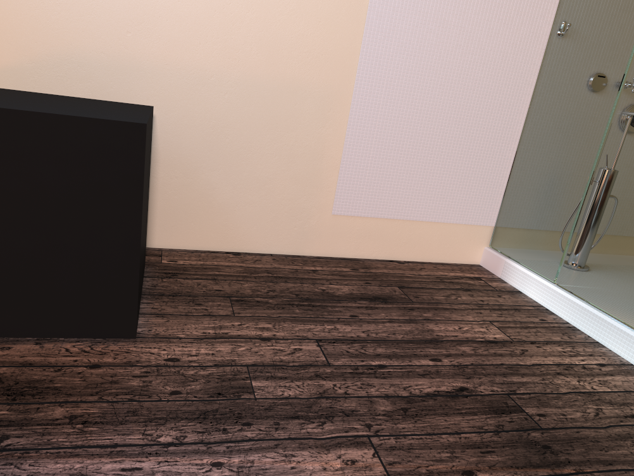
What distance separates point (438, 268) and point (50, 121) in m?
2.34

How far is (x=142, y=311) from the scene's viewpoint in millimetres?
2256

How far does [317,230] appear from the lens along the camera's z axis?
324 cm

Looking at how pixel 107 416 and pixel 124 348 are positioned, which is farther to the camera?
pixel 124 348

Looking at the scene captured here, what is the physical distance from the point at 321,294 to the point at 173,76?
1.30 m

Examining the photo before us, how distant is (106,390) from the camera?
169 cm

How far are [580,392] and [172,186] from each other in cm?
214

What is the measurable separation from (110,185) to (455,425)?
52.9 inches

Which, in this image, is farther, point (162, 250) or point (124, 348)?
point (162, 250)

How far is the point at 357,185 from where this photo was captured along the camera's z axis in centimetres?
321

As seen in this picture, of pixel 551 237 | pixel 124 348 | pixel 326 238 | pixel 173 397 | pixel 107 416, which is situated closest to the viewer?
pixel 107 416

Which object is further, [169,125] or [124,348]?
[169,125]

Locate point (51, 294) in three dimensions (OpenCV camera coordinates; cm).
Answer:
(-90, 19, 189)

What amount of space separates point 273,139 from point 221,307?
3.42ft

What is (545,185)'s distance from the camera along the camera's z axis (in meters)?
3.08

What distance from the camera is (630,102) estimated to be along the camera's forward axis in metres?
2.58

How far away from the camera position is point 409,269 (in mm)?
3282

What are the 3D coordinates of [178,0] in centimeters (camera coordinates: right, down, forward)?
(-66, -113, 272)

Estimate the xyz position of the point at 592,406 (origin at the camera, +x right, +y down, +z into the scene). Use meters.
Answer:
(0.99, 0.61, 1.99)

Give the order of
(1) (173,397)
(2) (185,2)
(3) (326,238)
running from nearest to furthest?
(1) (173,397) → (2) (185,2) → (3) (326,238)

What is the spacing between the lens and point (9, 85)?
264cm

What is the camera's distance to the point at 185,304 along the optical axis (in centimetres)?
237

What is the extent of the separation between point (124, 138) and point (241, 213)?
4.42ft
